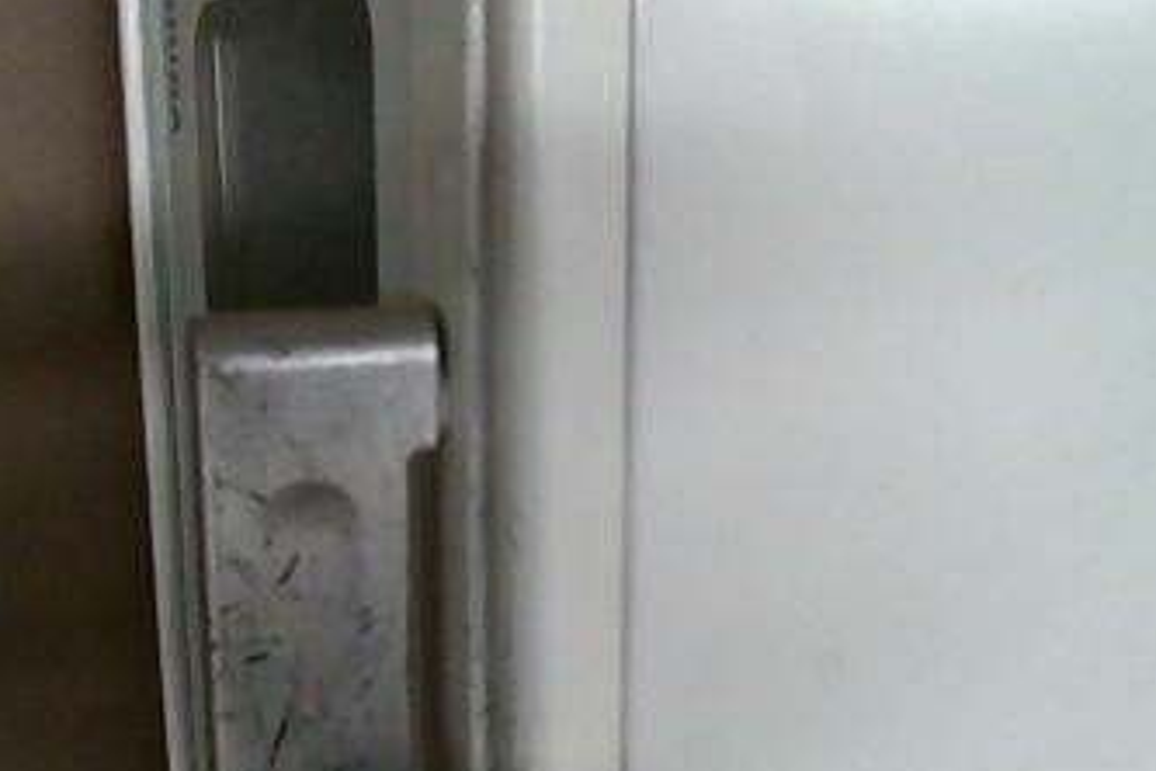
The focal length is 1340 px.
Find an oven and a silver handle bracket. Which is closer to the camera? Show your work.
Oven: pixel (1011, 442), depth ≈ 16.7 cm
Silver handle bracket: pixel (310, 581), depth ≈ 14.2 cm
Compare the depths: 14.2 < 16.7
Answer: silver handle bracket
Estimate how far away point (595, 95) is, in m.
0.131
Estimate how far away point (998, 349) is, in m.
0.163
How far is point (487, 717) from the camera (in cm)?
14.3
